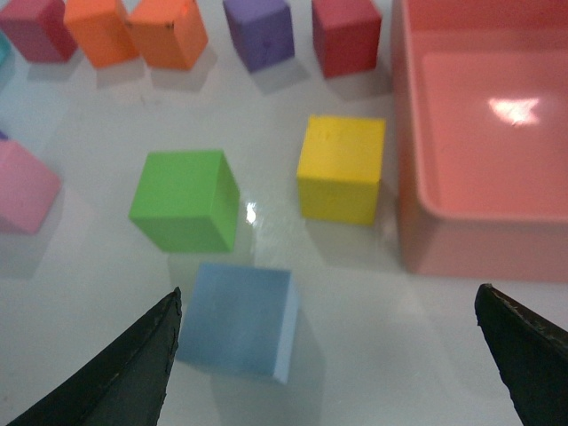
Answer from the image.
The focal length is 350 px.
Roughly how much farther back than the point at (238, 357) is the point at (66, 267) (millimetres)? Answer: 117
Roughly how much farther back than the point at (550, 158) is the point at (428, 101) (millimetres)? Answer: 50
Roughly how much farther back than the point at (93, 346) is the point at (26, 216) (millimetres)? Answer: 47
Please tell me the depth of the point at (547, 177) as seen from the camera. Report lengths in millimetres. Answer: 304
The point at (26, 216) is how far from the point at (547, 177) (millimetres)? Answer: 465
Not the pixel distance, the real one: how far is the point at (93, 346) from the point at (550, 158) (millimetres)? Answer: 418
